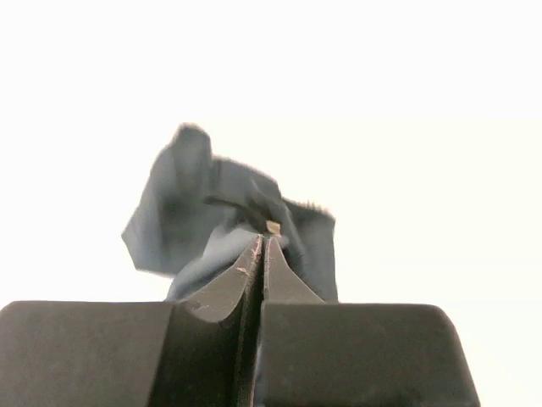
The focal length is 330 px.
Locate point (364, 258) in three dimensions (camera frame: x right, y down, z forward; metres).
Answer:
(0.124, 0.078, 0.453)

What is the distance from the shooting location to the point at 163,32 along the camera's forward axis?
46.3cm

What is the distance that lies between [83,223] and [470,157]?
512mm

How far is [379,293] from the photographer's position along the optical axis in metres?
0.427

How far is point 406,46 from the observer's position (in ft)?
1.411

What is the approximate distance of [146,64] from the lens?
513mm

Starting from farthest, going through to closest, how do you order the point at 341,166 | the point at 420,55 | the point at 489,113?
the point at 341,166
the point at 420,55
the point at 489,113

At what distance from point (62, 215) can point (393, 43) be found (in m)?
0.532

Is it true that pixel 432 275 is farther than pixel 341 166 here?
No

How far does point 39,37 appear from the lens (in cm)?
47.1

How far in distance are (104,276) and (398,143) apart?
445mm

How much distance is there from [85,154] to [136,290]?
9.21 inches

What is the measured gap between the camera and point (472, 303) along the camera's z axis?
12.30 inches

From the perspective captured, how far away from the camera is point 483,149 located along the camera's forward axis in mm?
322

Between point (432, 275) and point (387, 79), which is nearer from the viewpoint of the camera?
point (432, 275)

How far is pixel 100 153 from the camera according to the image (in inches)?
20.91

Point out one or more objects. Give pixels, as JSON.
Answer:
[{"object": "cloth", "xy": [204, 220]}]

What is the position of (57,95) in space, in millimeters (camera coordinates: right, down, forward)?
(-364, -178, 544)
